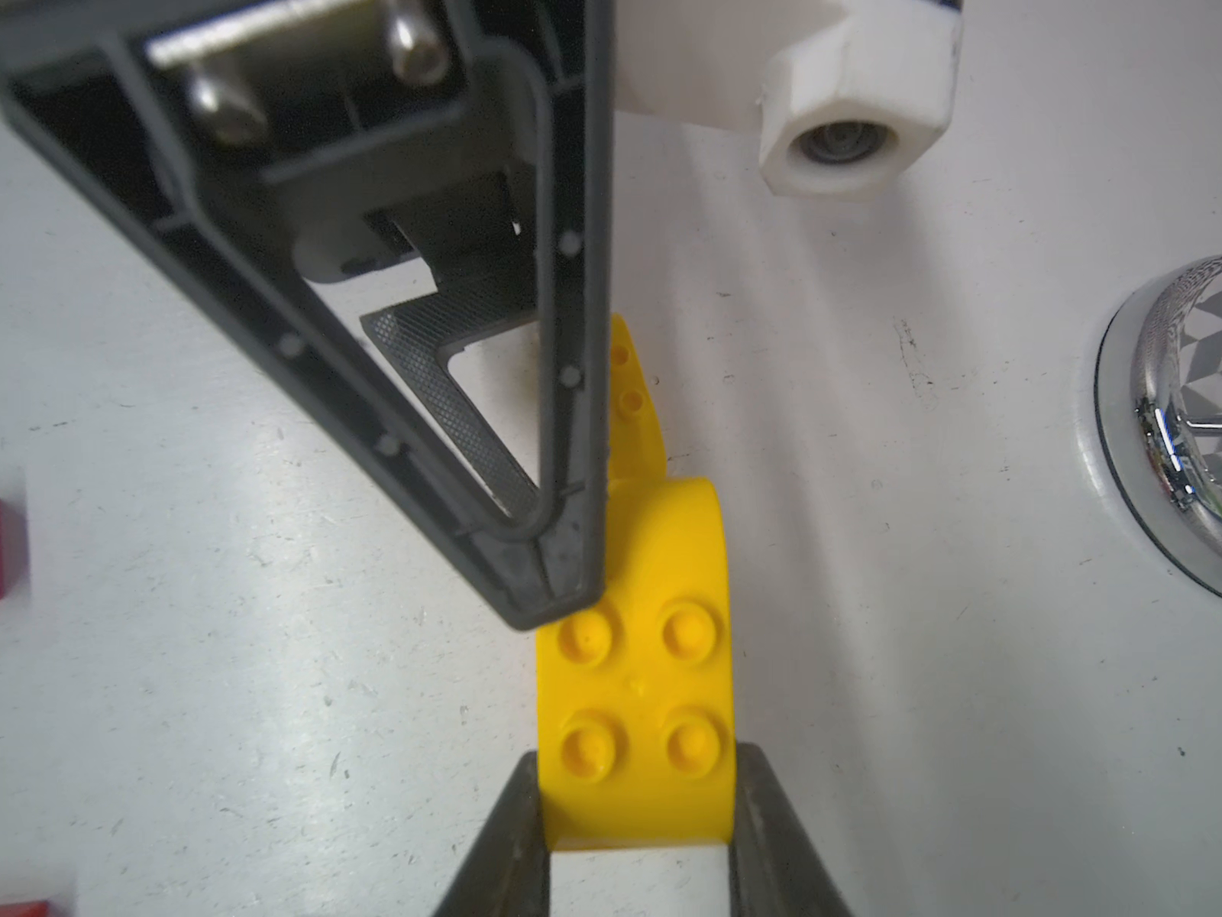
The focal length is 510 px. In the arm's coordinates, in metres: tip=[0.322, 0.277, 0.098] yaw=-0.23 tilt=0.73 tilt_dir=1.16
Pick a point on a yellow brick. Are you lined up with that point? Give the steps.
Yellow brick: at (635, 715)
Spot straight below the gripper: (620, 770)
Offset right in the image: about -0.002 m
Offset up in the image: about 0.011 m
Image right, in the arm's axes = (cos(yaw), sin(yaw)) = (cos(-0.23), sin(-0.23)) = (0.974, -0.228)
Image up, in the arm's axes = (-sin(yaw), cos(yaw)) = (0.228, 0.974)
Move = offset right * image right + offset up * image up = -0.002 * (0.974, -0.228) + 0.011 * (0.228, 0.974) = (0.001, 0.011) m
New position = tip + move = (0.322, 0.277) + (0.001, 0.011) = (0.323, 0.288) m
Length of the move = sqrt(0.001^2 + 0.011^2) = 0.011 m
Lined up (within 0.02 m)? 0.011 < 0.02, so yes
